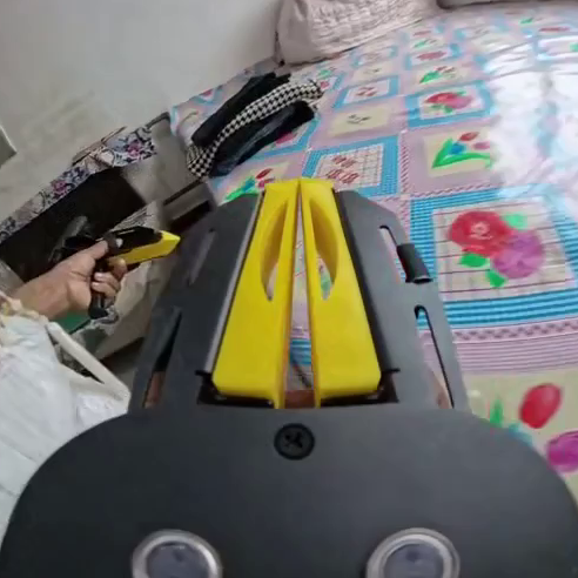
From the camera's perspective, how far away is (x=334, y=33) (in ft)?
4.382

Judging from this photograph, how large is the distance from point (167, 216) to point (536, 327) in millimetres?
2483

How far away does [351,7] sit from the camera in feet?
4.156

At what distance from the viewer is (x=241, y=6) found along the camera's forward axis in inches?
59.57

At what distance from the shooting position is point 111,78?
1.636 metres

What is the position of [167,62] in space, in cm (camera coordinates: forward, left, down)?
(165.8, 78.9, -134.0)

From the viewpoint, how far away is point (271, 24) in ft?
5.325

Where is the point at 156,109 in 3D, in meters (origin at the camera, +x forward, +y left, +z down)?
(1.852, 0.886, -1.107)

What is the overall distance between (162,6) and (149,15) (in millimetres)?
98

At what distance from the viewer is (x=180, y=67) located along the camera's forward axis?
1.697 meters

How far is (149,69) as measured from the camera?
65.38 inches

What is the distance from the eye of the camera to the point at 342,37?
4.437 ft

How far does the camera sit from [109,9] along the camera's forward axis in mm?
1340

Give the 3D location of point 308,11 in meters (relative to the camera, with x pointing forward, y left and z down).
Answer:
(1.266, -0.086, -1.359)
